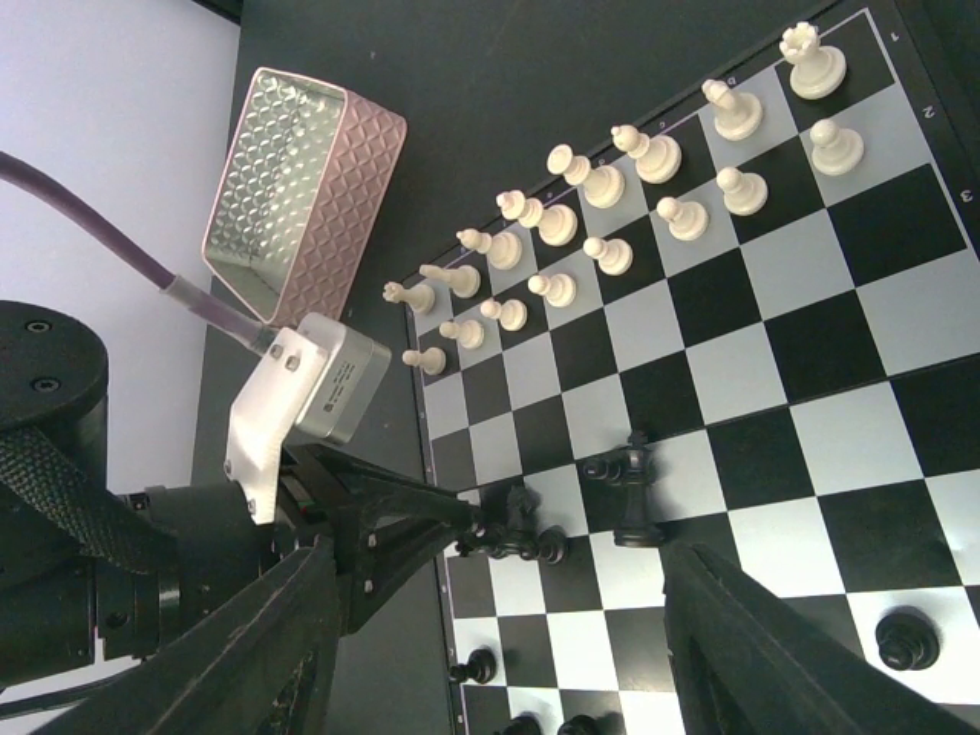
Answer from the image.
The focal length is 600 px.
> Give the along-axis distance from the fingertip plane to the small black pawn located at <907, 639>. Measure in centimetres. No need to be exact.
5 cm.
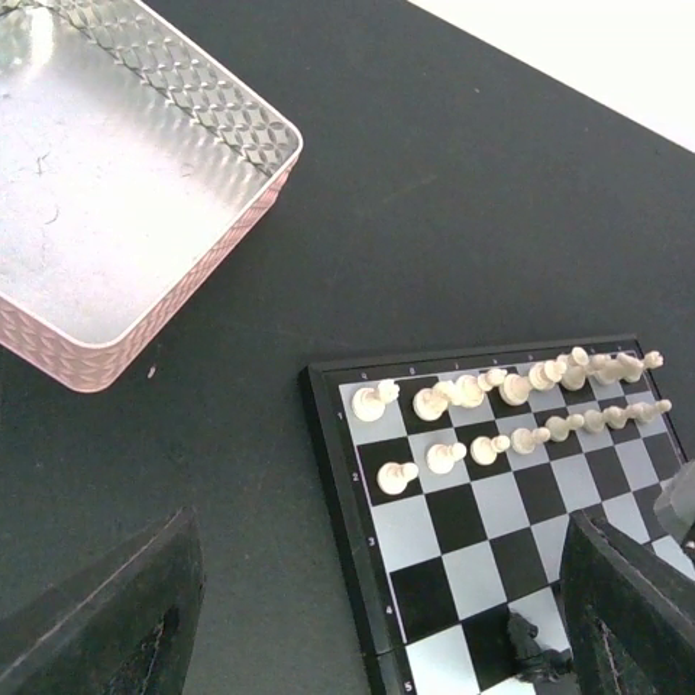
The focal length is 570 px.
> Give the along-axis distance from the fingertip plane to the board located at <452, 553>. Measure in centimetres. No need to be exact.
15 cm.
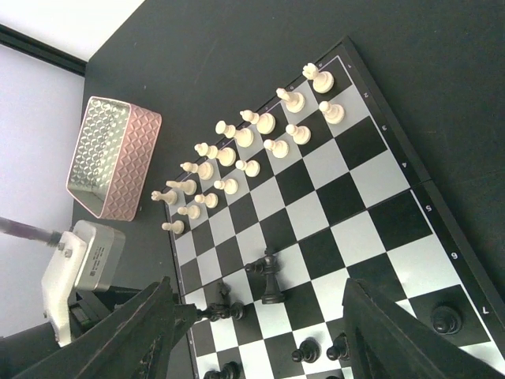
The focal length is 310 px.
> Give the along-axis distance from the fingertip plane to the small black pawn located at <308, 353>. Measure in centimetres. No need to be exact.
8 cm.
